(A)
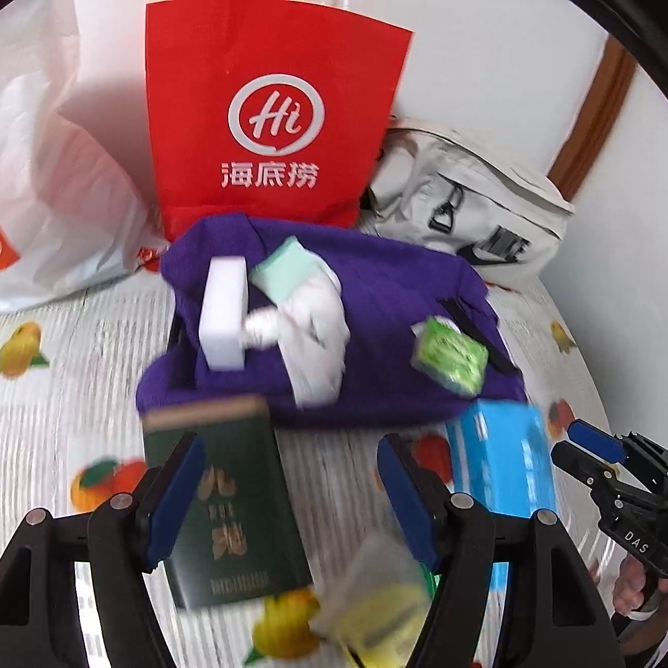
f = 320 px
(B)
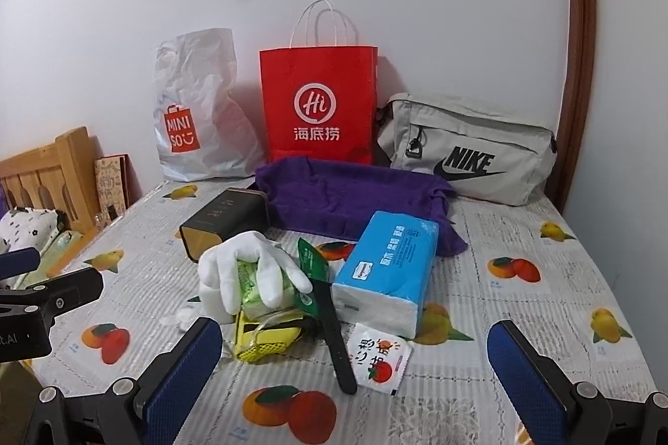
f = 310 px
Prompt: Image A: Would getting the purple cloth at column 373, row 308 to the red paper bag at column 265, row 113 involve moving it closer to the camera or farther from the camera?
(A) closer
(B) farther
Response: (A) closer

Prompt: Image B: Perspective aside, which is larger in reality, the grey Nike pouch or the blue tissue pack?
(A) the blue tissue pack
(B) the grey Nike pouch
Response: (B) the grey Nike pouch

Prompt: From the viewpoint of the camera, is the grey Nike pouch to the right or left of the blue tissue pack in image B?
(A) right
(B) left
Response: (A) right

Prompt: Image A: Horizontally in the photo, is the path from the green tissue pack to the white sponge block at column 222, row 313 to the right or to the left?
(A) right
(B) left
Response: (B) left

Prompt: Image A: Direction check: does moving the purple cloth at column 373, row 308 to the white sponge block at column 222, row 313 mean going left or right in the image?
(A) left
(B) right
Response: (A) left

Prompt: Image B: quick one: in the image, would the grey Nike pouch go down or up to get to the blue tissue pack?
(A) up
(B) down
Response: (B) down

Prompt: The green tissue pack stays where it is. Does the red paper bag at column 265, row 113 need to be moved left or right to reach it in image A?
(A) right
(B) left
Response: (A) right

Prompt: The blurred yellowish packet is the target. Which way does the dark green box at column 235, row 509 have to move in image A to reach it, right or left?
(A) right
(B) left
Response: (A) right

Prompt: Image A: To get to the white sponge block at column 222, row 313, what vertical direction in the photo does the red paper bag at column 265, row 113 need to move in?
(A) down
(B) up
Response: (A) down

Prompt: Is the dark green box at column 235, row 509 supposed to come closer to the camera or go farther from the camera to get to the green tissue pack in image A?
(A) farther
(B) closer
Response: (A) farther

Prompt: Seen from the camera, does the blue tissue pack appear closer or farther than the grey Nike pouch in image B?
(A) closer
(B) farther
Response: (A) closer

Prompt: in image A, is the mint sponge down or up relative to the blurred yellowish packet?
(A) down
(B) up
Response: (B) up

